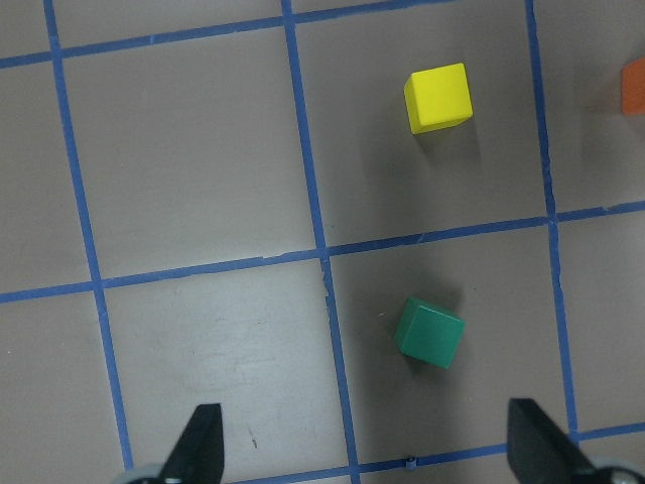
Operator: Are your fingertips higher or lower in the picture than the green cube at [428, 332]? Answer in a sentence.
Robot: In the picture, the fingertips appear lower than the green cube at [428, 332].
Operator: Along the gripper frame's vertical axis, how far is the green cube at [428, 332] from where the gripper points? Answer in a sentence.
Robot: The TCP, moving up or down in the gripper's own frame to center on the green cube at [428, 332], needs to go 57 mm down.
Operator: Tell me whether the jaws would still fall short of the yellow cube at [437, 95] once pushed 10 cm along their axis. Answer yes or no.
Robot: yes
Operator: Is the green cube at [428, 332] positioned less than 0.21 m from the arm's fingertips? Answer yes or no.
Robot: no
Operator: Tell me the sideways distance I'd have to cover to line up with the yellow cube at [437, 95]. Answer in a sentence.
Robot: Lining my fingers up with the yellow cube at [437, 95] takes a sideways move of 91 mm to the right.
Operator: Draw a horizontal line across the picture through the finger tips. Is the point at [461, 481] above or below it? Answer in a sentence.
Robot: The point at [461, 481] appears below the finger tips in the picture.
